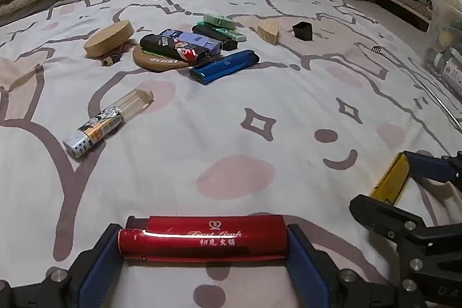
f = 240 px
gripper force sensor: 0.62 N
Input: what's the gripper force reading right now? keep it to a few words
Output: 0.62 N
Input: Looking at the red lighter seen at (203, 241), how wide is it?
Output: Somewhere near 0.022 meters.
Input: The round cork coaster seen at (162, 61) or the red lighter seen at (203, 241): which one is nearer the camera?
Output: Should be the red lighter.
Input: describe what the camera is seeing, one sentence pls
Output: A red lighter sits between dark gripper jaws, with more lighters and small odds and ends scattered behind it on a patterned cloth, and another gripper at the right.
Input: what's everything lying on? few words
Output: White cloth with printed patterns
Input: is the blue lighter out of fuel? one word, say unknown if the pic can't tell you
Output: Unknown
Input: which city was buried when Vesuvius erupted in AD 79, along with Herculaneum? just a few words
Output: Pompeii
